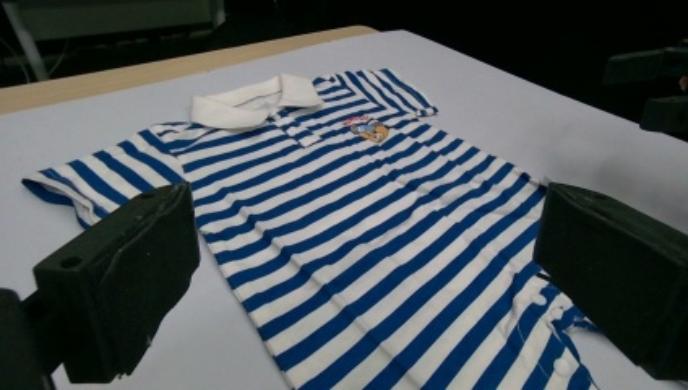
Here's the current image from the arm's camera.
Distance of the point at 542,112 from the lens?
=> 0.459 m
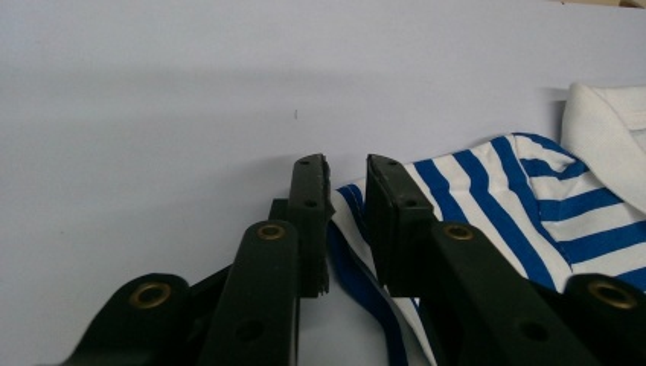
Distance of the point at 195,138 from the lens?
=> 0.107 m
